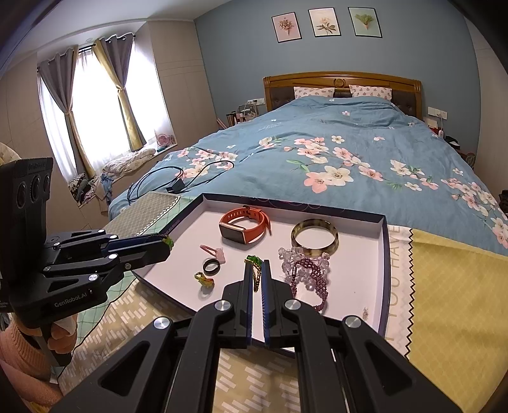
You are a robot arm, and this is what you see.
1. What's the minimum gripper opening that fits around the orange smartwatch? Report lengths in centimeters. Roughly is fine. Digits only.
7
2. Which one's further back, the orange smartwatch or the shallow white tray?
orange smartwatch
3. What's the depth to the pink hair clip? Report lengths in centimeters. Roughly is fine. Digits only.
24
